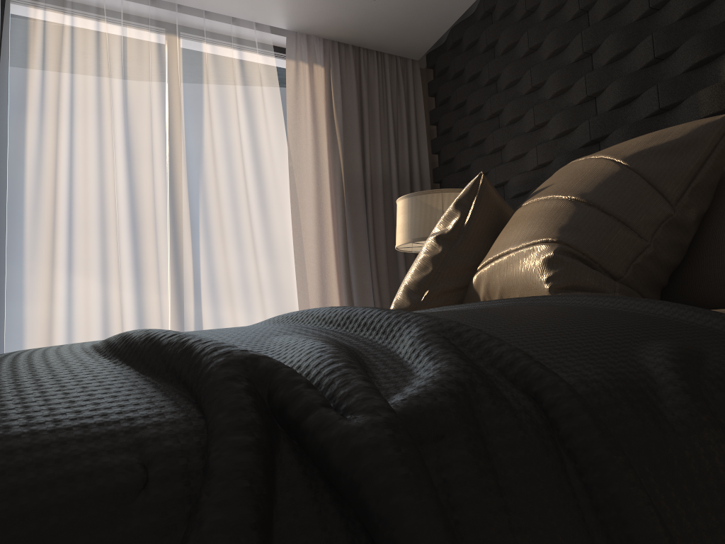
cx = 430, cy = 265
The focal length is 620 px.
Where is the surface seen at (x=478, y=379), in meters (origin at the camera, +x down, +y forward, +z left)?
(0.06, 0.33, -0.03)

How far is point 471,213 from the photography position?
60.7 inches

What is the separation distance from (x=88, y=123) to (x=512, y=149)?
218cm

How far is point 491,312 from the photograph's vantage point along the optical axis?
615 millimetres

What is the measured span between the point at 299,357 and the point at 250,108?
359 centimetres

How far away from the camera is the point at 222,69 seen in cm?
359

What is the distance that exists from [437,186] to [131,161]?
6.30 ft

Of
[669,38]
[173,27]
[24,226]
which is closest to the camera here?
[669,38]

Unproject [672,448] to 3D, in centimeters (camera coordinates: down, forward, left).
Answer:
(10, 33, -13)

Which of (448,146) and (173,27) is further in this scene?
(448,146)

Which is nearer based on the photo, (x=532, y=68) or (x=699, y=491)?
(x=699, y=491)

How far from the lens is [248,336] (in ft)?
1.61

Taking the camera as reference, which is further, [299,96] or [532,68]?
[299,96]

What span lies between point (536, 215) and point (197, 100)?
2.78 m

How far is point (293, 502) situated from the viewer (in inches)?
9.9

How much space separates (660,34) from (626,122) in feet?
1.17

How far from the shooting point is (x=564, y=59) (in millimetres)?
2916

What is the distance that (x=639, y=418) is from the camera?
1.12ft

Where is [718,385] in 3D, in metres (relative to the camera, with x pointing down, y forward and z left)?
(0.07, 0.39, -0.18)

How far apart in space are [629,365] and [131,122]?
135 inches

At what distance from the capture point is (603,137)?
2649 mm

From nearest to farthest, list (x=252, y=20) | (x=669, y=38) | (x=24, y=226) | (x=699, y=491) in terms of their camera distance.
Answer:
1. (x=699, y=491)
2. (x=669, y=38)
3. (x=24, y=226)
4. (x=252, y=20)

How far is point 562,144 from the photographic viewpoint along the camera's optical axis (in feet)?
9.61
